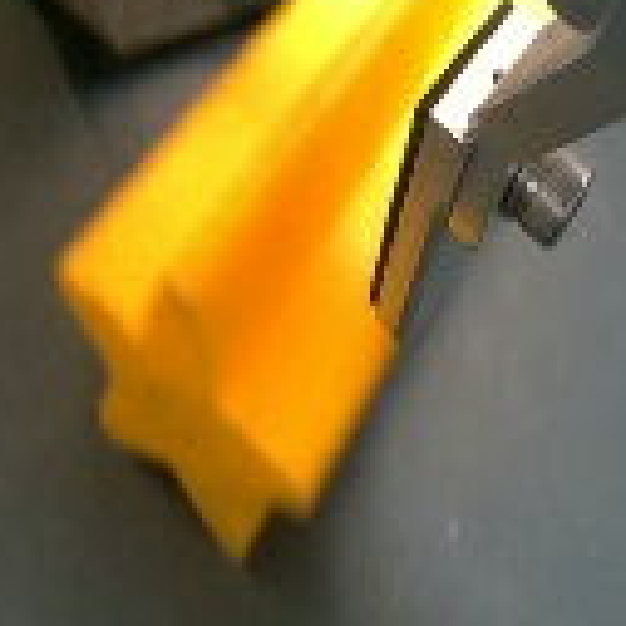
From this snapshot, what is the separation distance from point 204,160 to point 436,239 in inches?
1.95

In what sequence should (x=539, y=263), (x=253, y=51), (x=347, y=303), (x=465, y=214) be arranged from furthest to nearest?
(x=539, y=263) → (x=253, y=51) → (x=347, y=303) → (x=465, y=214)

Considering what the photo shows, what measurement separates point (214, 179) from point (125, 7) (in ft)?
0.268

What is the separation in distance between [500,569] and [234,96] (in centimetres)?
8.8

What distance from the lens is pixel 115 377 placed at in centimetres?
14.1

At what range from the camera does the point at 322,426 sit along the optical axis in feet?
0.413

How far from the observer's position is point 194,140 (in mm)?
150

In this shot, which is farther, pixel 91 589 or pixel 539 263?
pixel 539 263

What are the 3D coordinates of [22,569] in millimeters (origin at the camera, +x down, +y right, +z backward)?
(36, -55, -141)

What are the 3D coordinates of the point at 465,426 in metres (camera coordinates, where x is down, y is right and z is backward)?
(0.018, 0.032, -0.172)

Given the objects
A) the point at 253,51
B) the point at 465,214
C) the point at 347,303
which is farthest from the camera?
the point at 253,51

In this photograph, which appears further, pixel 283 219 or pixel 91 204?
pixel 91 204

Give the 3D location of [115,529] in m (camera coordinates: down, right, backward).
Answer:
(0.032, -0.038, -0.148)

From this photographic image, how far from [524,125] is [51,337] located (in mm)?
106

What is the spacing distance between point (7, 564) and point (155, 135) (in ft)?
0.297

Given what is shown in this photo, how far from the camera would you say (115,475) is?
15.2 centimetres

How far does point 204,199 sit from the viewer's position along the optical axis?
142 millimetres

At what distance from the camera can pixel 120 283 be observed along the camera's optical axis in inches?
5.15

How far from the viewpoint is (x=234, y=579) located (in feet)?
0.486

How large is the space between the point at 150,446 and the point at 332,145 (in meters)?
0.055

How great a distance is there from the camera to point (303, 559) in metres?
0.152

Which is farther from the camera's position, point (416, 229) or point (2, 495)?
point (2, 495)

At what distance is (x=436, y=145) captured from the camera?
0.355 feet
